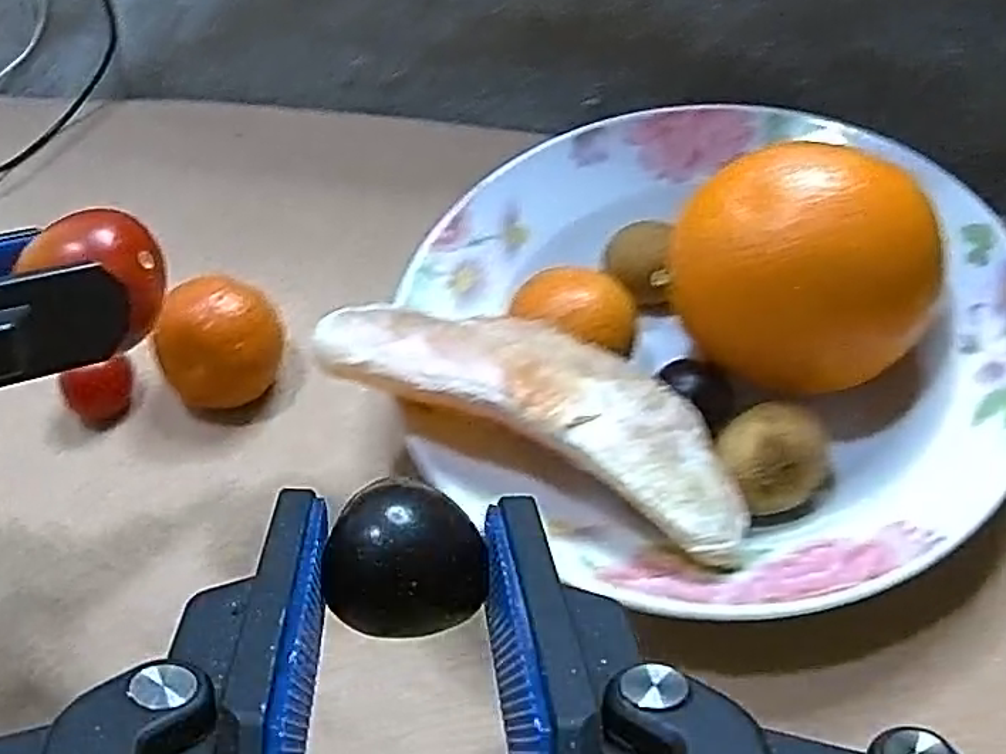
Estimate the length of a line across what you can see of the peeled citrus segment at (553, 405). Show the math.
Real span ≈ 10.2 cm
Edges: (365, 305), (746, 509)
Span in the image = sqrt((746 - 365)^2 + (509 - 305)^2) = 432 px
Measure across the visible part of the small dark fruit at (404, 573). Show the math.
Real span ≈ 2.1 cm
Edges: (404, 480), (404, 638)
Span in the image = 638 - 480 = 158 px
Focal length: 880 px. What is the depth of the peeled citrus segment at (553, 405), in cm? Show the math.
Distance from the camera = focal length * real span / span in the image = 880 * 10.2 / 432 = 20.8 cm
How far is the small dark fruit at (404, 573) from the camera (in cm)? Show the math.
Distance from the camera = focal length * real span / span in the image = 880 * 2.1 / 158 = 11.7 cm
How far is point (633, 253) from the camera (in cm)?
25.0
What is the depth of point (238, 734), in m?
0.07
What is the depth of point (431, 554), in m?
0.11
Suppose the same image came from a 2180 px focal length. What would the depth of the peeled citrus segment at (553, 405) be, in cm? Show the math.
Distance from the camera = focal length * real span / span in the image = 2180 * 10.2 / 432 = 51.5 cm
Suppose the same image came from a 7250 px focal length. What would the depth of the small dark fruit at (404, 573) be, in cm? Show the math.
Distance from the camera = focal length * real span / span in the image = 7250 * 2.1 / 158 = 96.4 cm
